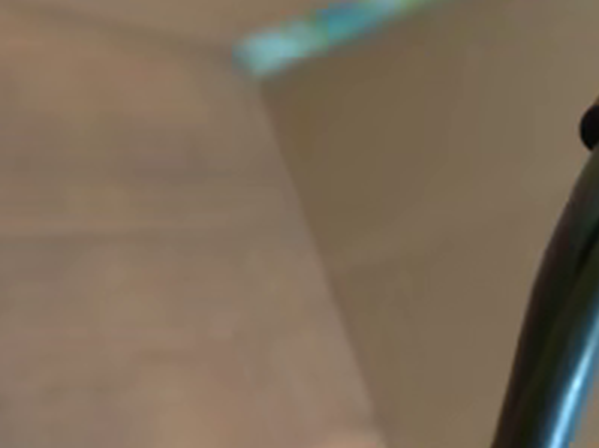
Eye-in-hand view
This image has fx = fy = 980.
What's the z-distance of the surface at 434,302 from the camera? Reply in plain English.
The distance from the camera to the surface at 434,302 is 963 millimetres.

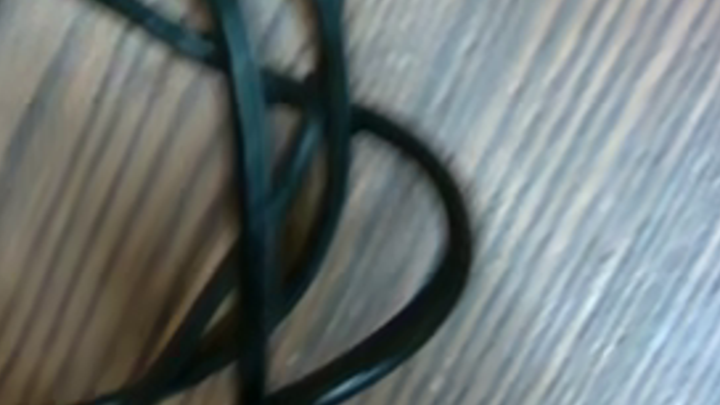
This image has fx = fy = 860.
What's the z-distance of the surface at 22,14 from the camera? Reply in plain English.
The distance from the camera to the surface at 22,14 is 137 millimetres.

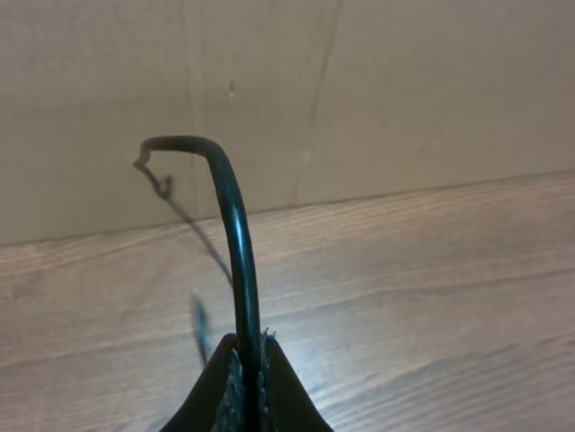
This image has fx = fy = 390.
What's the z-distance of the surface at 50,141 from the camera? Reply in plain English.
The distance from the camera to the surface at 50,141 is 393 millimetres.

